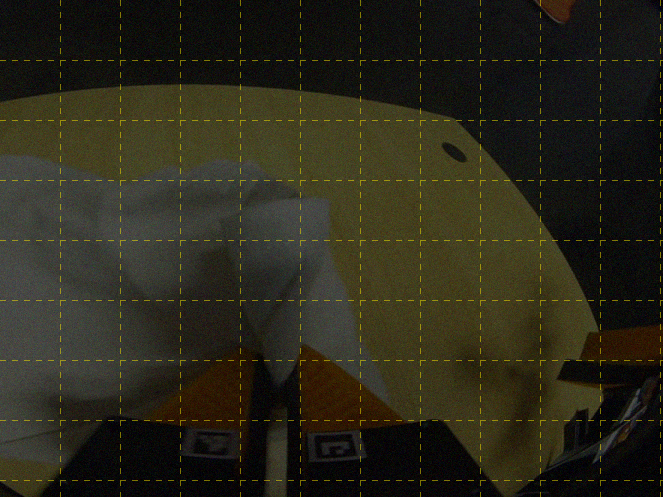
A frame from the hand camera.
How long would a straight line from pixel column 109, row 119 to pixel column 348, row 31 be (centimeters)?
roughly 32.2 centimetres

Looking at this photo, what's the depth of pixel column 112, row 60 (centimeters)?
roughly 22.6 centimetres

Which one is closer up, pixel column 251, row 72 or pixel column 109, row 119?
pixel column 109, row 119

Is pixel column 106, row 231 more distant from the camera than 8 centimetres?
yes

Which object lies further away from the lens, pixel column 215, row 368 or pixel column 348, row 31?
pixel column 348, row 31

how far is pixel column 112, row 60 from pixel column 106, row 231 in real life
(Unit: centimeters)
roughly 26.3 centimetres

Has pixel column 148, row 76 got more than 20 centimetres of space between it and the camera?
yes

